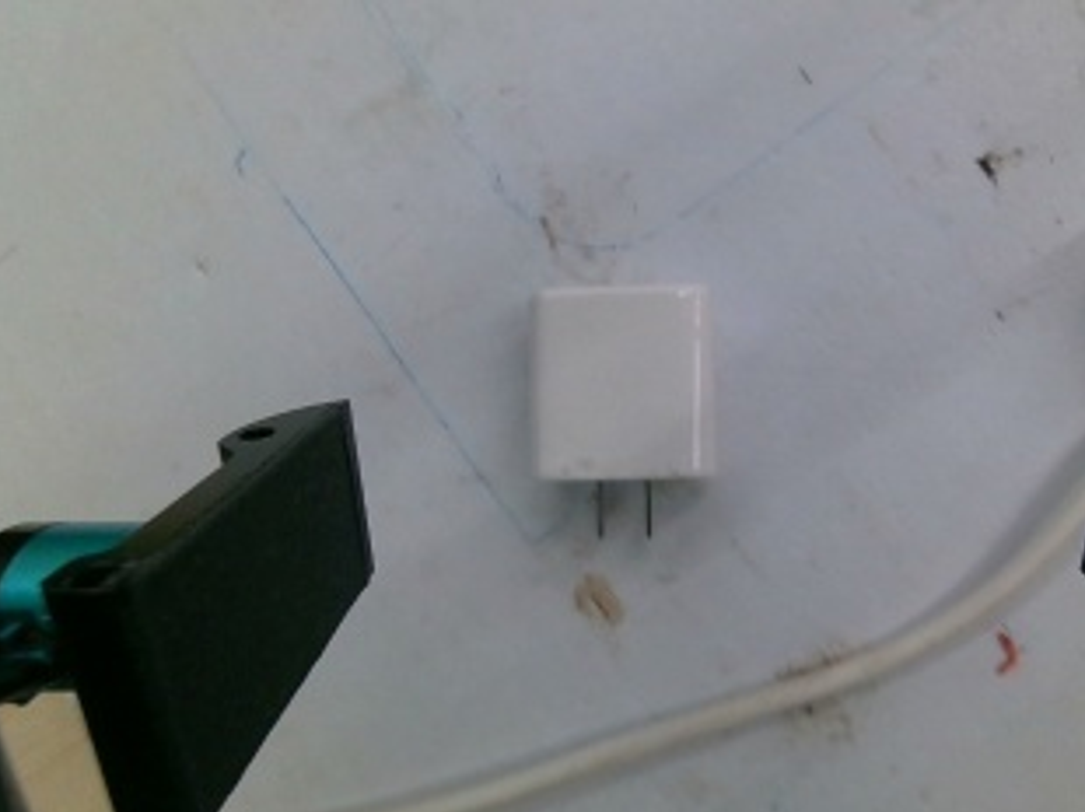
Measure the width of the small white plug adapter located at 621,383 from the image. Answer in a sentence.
It's about 4.4 cm across.
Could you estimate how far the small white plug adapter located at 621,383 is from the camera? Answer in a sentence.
I'd say 18.9 cm.
